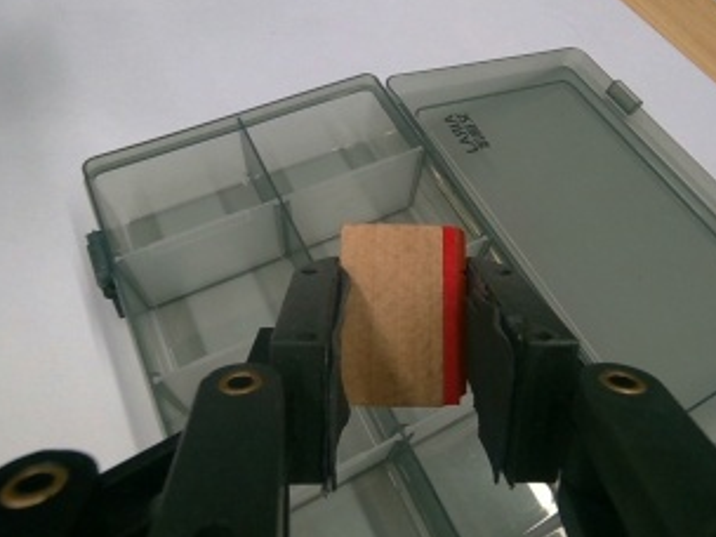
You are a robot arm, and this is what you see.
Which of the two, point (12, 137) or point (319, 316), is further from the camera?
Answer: point (12, 137)
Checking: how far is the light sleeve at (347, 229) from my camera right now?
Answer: light sleeve not found
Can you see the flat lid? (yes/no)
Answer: yes
